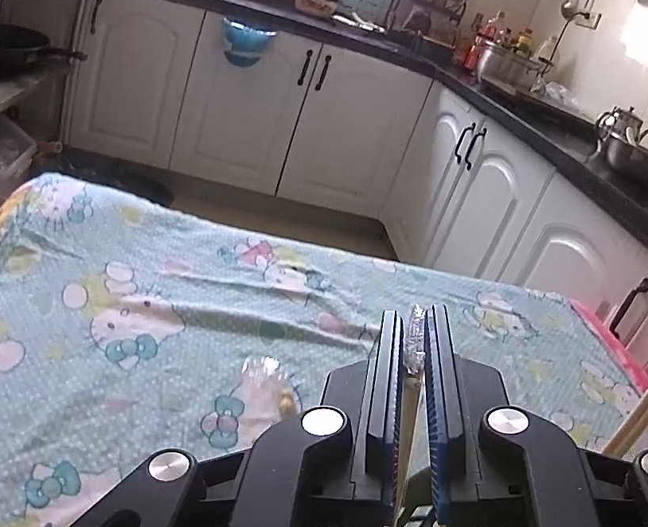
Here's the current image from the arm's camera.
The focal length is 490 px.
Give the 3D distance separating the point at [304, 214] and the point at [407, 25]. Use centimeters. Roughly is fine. approx. 91 centimeters
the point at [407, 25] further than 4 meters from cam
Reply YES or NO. NO
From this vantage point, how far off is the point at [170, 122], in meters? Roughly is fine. approx. 1.61 meters
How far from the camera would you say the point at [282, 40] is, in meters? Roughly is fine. approx. 1.49 meters
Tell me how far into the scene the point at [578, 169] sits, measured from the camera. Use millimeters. approx. 826 millimeters
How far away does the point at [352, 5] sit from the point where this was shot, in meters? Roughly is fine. approx. 1.90 meters
